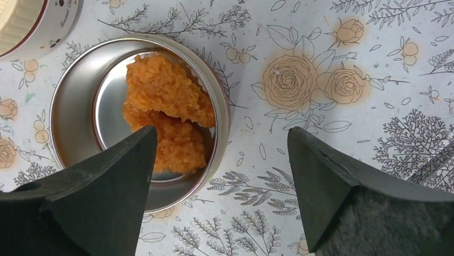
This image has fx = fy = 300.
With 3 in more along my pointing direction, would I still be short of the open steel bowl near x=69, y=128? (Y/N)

N.

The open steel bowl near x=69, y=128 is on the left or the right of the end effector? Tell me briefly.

Left, judging by the image.

